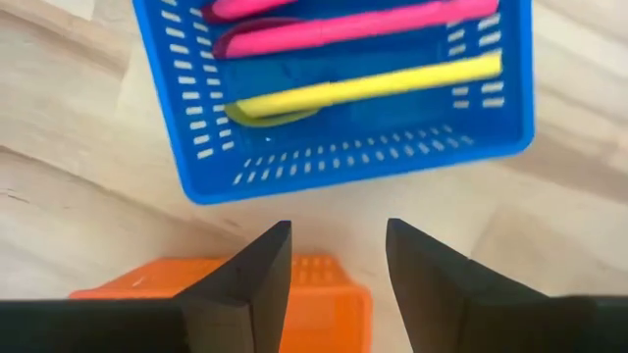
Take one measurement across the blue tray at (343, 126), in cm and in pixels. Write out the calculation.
Actual span: about 15.3 cm
Opposite edges: (161, 101), (532, 101)
Span in pixels = 532 - 161 = 371 px
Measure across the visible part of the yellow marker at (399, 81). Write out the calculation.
Actual span: about 13.4 cm
Opposite edges: (231, 119), (500, 59)
Span in pixels = sqrt((500 - 231)^2 + (119 - 59)^2) = 276 px
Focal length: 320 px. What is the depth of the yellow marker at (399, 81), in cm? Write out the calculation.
Distance from the camera = focal length * actual span / span in pixels = 320 * 13.4 / 276 = 15.5 cm
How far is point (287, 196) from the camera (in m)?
0.20
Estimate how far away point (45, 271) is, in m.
0.22
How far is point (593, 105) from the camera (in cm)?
18.2
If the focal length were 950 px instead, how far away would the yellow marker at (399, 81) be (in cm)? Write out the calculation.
Distance from the camera = focal length * actual span / span in pixels = 950 * 13.4 / 276 = 46.1 cm
